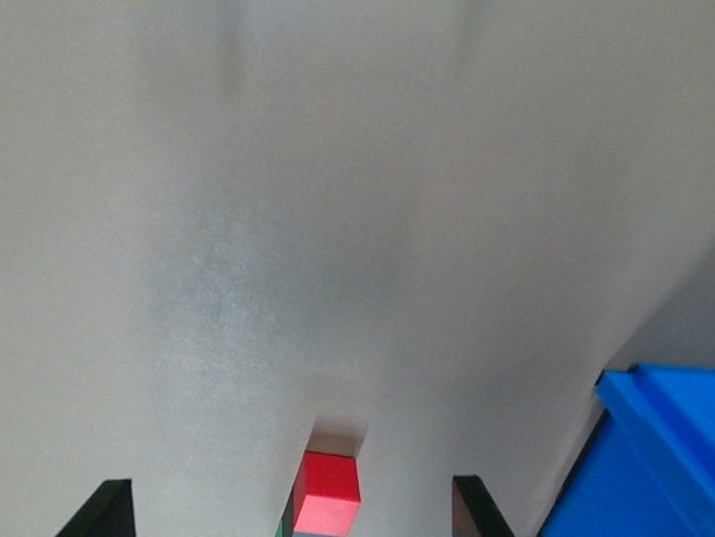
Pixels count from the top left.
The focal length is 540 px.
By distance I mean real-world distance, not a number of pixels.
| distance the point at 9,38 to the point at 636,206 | 11.9 inches. |
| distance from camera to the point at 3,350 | 11.2 inches. |
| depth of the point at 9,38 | 8.5 inches. |
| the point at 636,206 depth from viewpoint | 11.4 inches. |
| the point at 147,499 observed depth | 13.9 inches. |
